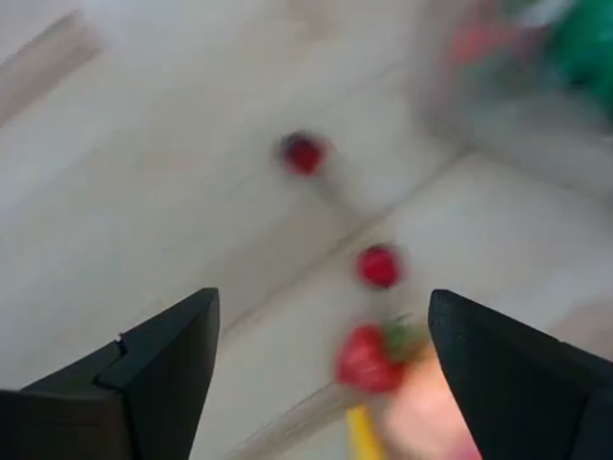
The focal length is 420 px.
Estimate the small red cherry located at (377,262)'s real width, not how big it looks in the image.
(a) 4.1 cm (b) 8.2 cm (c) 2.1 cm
c
